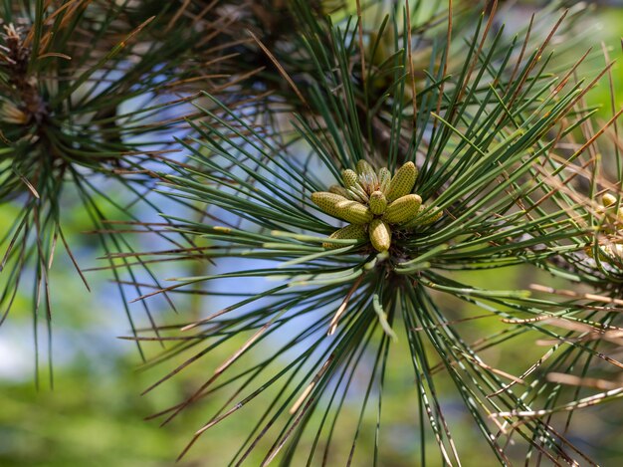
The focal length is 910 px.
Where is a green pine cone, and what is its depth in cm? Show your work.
Position in the image: (347, 234)
Edges: (322, 244), (364, 228)
Size in pixels = √((364 - 322)² + (244 - 228)²) = 45 px
True size ≈ 1.8 cm
Distance = focal length · true size / size in pixels = 910 · 1.8 / 45 = 36.4 cm
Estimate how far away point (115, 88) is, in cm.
46.2
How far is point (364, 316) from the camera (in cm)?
38.6
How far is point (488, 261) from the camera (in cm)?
37.2
